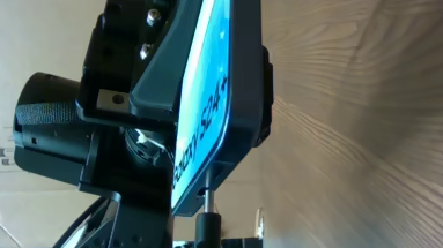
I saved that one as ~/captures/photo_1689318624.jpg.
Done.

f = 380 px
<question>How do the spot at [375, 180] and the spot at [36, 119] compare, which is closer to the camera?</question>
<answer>the spot at [36, 119]</answer>
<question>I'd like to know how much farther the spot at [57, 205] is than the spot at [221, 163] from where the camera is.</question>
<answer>around 76.7 centimetres</answer>
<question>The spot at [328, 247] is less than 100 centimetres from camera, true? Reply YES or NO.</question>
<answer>YES</answer>
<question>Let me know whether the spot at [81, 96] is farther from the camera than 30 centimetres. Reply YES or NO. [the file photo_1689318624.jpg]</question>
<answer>NO</answer>
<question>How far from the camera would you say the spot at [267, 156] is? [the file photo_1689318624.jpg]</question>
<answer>around 78.5 centimetres</answer>
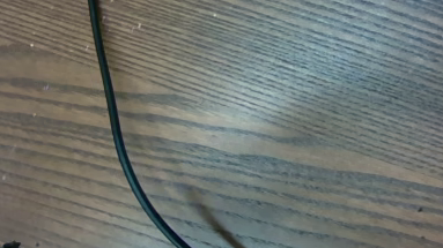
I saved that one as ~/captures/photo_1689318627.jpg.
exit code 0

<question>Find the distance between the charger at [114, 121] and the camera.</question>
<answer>around 20.8 centimetres</answer>
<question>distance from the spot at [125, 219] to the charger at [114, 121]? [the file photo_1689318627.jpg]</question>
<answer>around 5.7 centimetres</answer>
